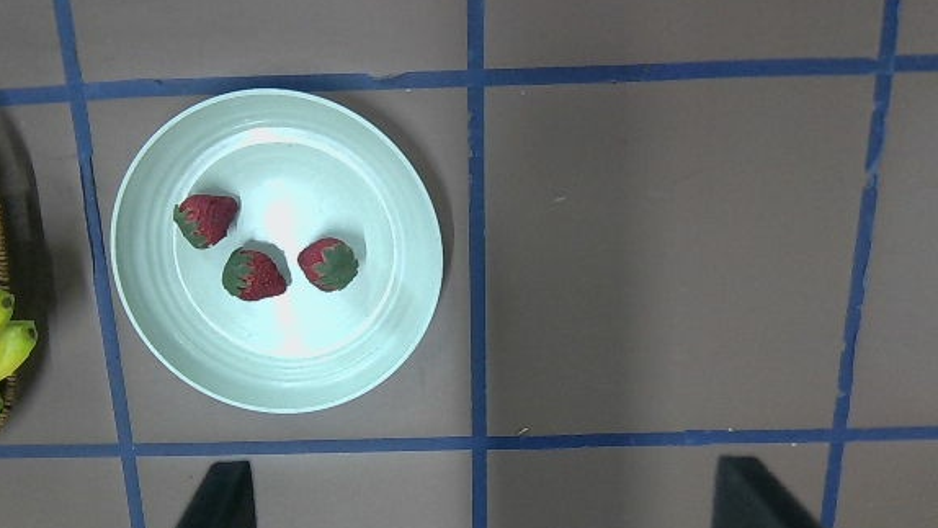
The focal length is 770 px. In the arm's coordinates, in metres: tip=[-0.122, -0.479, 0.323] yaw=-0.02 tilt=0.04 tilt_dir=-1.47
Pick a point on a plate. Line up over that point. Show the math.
Plate: at (311, 172)
Where the gripper would land: (455, 224)
Gap right in the picture ≈ -0.087 m
Gap up in the picture ≈ 0.034 m
Picture right, in the arm's axes = (cos(yaw), sin(yaw)) = (cos(-0.02), sin(-0.02)) = (1.000, -0.020)
Picture up, in the arm's axes = (-sin(yaw), cos(yaw)) = (0.020, 1.000)
Move = gap right × picture right + gap up × picture up = -0.087 × (1.000, -0.020) + 0.034 × (0.020, 1.000) = (-0.086, 0.036) m
Goal = tip + move = (-0.122, -0.479) + (-0.086, 0.036) = (-0.208, -0.443) m
Length of the move = √((-0.086)² + 0.036²) = 0.093 m
Lined up to begin with (within 0.02 m)? 0.093 ≥ 0.02, so no
